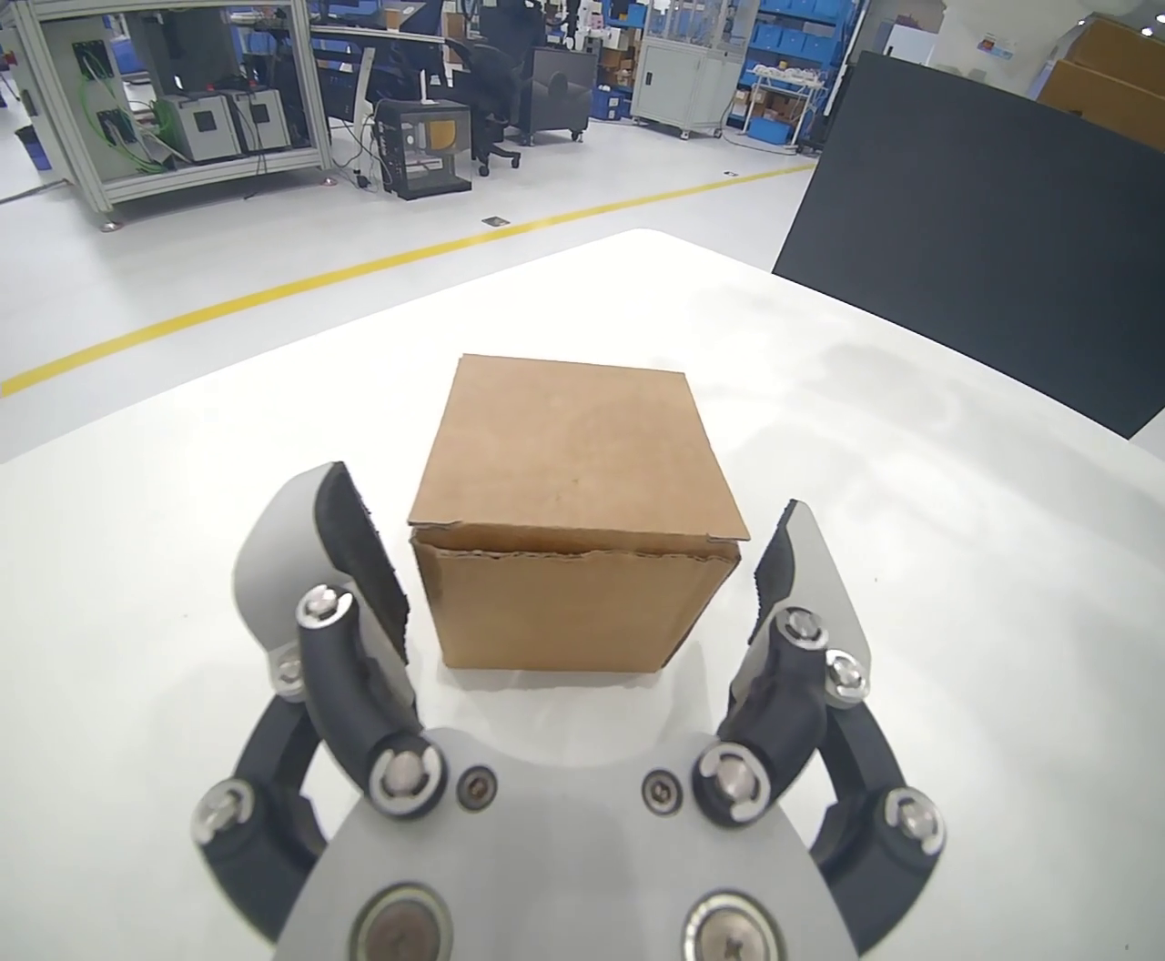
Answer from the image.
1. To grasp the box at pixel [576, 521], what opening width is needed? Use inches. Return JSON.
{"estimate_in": 3.1}
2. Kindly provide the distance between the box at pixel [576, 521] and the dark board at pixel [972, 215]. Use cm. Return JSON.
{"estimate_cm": 101.1}
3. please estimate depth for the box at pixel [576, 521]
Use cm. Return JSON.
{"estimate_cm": 10.5}
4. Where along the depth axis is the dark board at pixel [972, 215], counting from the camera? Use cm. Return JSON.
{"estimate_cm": 67.9}
